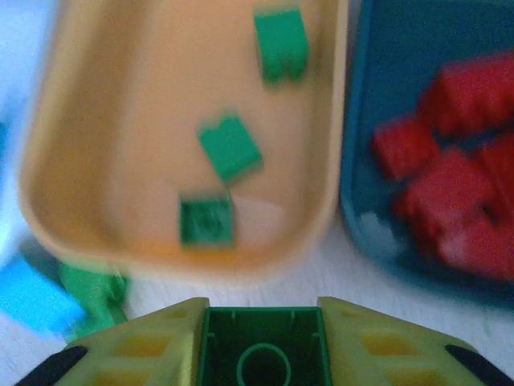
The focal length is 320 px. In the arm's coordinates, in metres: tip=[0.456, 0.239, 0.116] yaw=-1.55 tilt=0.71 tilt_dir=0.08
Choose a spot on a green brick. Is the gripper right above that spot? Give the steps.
Green brick: at (262, 354)
Going straight down, the gripper lands at: (262, 313)
Error right in the picture ~ 0.001 m
Error up in the picture ~ -0.007 m
Picture right, in the arm's axes = (cos(yaw), sin(yaw)) = (cos(-1.55), sin(-1.55)) = (0.021, -1.000)
Picture up, in the arm's axes = (-sin(yaw), cos(yaw)) = (1.000, 0.021)
Move = error right * picture right + error up * picture up = 0.001 * (0.021, -1.000) + (-0.007) * (1.000, 0.021) = (-0.007, -0.001) m
Target = tip + move = (0.456, 0.239) + (-0.007, -0.001) = (0.449, 0.238) m
Length of the move = sqrt((-0.007)**2 + (-0.001)**2) = 0.007 m
Lined up (within 0.02 m)? 0.007 < 0.02, so yes
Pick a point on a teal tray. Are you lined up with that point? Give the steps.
Teal tray: at (385, 48)
Going straight down, the gripper lands at: (262, 313)
Error right in the picture ~ 0.088 m
Error up in the picture ~ 0.171 m
Picture right, in the arm's axes = (cos(yaw), sin(yaw)) = (cos(-1.55), sin(-1.55)) = (0.021, -1.000)
Picture up, in the arm's axes = (-sin(yaw), cos(yaw)) = (1.000, 0.021)
Move = error right * picture right + error up * picture up = 0.088 * (0.021, -1.000) + 0.171 * (1.000, 0.021) = (0.173, -0.084) m
Target = tip + move = (0.456, 0.239) + (0.173, -0.084) = (0.629, 0.155) m
Length of the move = sqrt(0.173**2 + (-0.084)**2) = 0.192 m
Lined up (within 0.02 m)? 0.192 >= 0.02, so no
